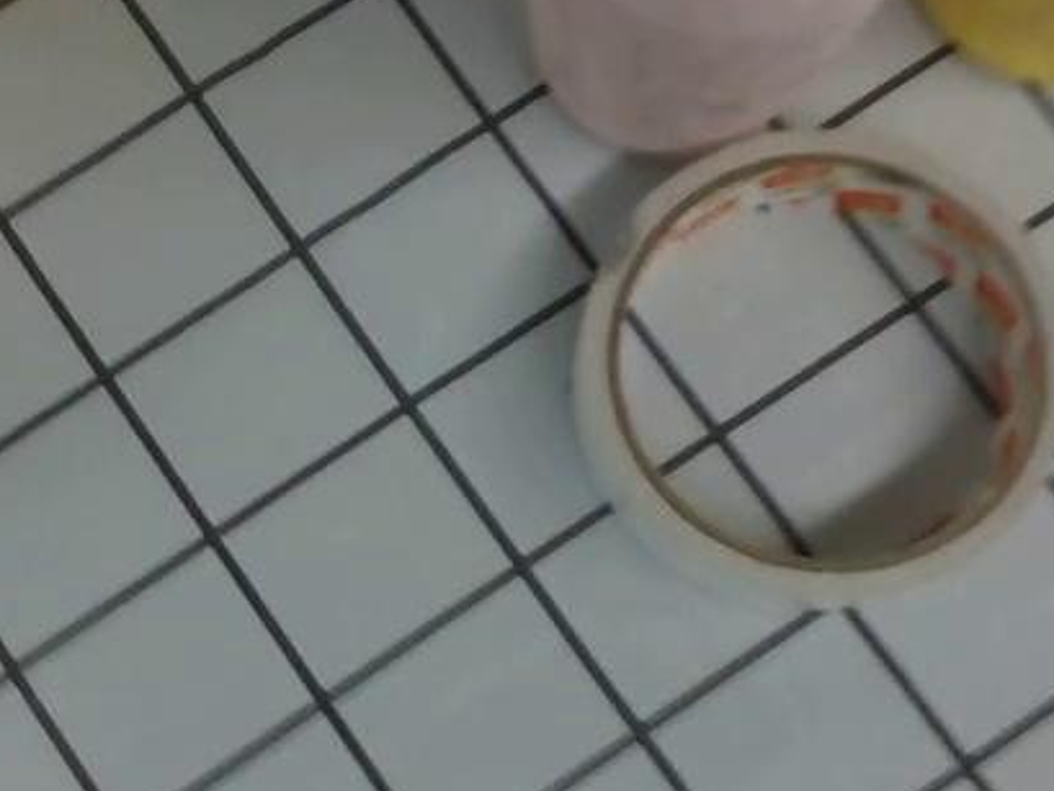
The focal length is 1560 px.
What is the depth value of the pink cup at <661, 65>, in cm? Around 30.2 cm.
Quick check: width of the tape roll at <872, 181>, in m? Around 0.094 m, I'd say.
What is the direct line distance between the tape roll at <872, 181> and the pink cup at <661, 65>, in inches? Around 2.3 in.
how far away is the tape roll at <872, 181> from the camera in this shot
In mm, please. Looks like 329 mm.
